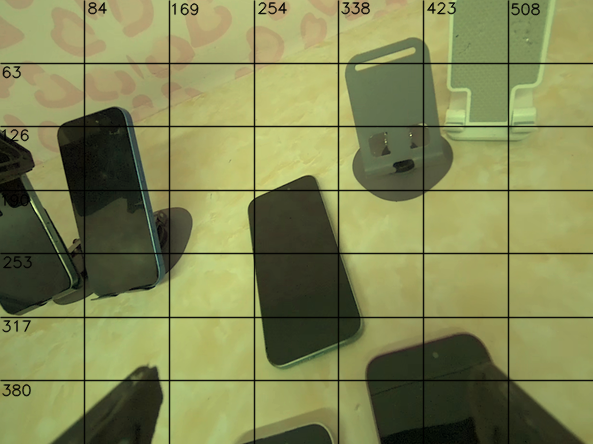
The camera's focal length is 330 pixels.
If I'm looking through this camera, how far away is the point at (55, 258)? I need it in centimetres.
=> 29.8 cm.
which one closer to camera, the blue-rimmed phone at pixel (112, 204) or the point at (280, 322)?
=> The point at (280, 322).
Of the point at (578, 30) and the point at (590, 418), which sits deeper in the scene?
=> The point at (578, 30).
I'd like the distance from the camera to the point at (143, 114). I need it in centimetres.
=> 54.5 cm.
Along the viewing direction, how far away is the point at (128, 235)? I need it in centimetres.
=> 28.6 cm.
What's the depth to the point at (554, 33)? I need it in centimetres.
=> 30.3 cm.
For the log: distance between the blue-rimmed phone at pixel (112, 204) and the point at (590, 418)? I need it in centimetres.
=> 34.5 cm.
